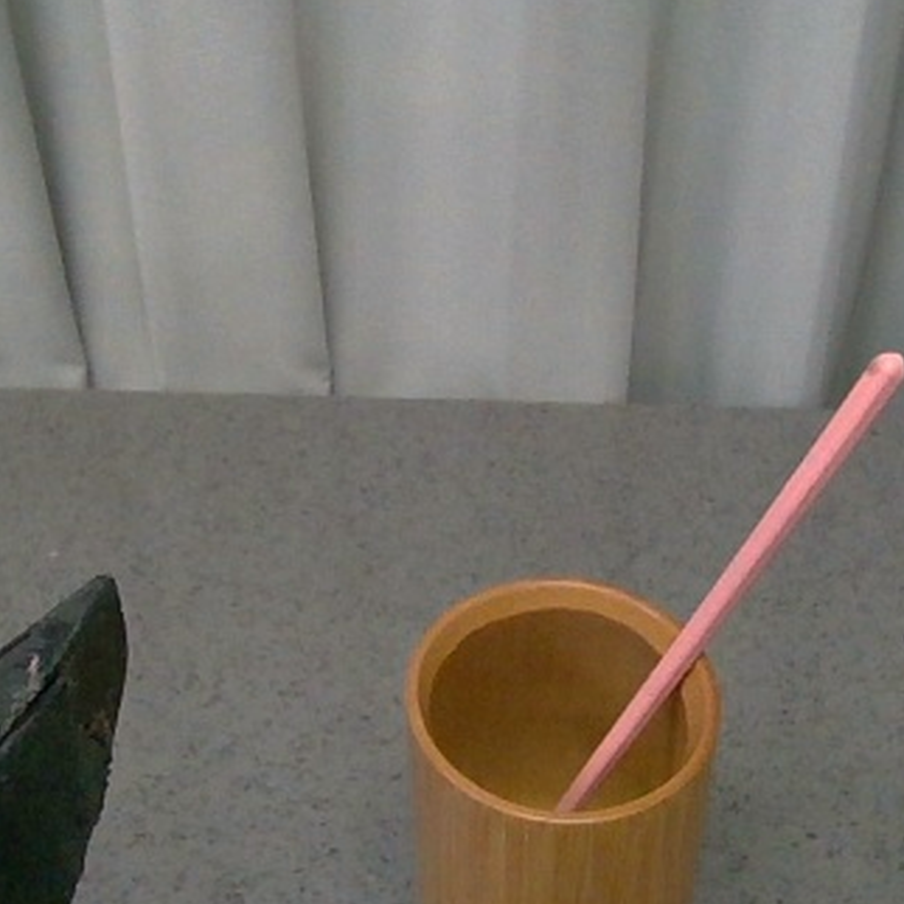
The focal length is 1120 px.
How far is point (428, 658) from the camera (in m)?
0.304
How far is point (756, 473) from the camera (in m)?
0.582
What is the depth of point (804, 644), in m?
0.477
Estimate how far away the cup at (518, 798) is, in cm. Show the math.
Physical size ≈ 7.3 cm
Edges: (416, 798), (706, 798)
Size in pixels = 706 - 416 = 290 px
Depth = focal length × physical size / size in pixels = 1120 × 7.3 / 290 = 28.2 cm
